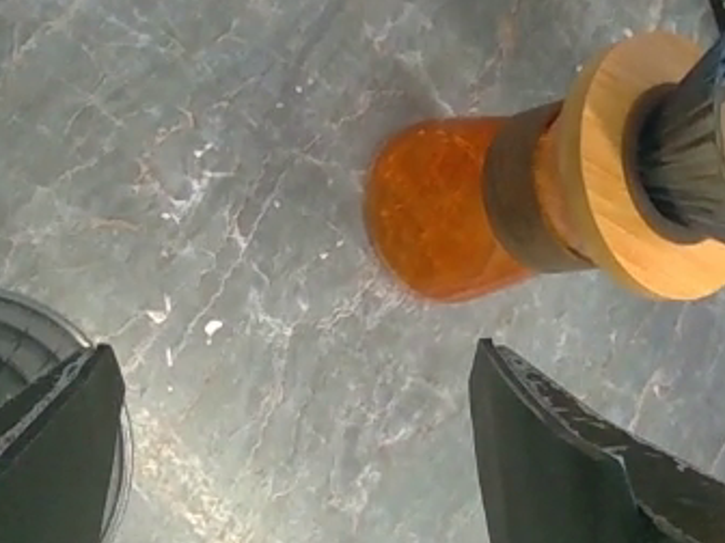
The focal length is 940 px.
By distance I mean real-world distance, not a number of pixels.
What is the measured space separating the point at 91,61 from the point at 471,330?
8.86 inches

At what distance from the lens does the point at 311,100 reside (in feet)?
1.419

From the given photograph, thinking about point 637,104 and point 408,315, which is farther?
point 408,315

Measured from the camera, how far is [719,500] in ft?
0.298

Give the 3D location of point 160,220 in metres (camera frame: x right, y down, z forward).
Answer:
(-0.085, -0.021, 0.388)

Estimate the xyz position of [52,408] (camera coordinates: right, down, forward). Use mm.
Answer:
(-38, 17, 112)

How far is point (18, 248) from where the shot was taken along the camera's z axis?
0.354 m

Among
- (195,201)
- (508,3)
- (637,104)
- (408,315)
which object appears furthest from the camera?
(508,3)

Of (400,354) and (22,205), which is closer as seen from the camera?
(22,205)

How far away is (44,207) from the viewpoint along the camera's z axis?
0.361m

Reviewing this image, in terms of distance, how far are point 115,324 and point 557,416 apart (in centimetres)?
28.9

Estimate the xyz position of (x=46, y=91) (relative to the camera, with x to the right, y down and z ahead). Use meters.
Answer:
(-0.127, -0.072, 0.365)

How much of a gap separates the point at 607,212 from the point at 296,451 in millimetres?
175

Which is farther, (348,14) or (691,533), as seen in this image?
(348,14)

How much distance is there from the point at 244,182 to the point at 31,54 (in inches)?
4.11

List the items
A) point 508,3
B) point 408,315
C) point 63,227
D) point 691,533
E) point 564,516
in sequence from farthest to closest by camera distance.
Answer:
1. point 508,3
2. point 408,315
3. point 63,227
4. point 564,516
5. point 691,533

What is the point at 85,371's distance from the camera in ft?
0.423

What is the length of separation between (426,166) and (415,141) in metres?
0.023

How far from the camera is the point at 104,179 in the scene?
1.231 ft

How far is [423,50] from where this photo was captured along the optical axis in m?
0.470

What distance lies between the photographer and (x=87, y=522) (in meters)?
0.127

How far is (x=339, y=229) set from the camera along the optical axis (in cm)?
43.6

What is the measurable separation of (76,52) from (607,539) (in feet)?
1.104
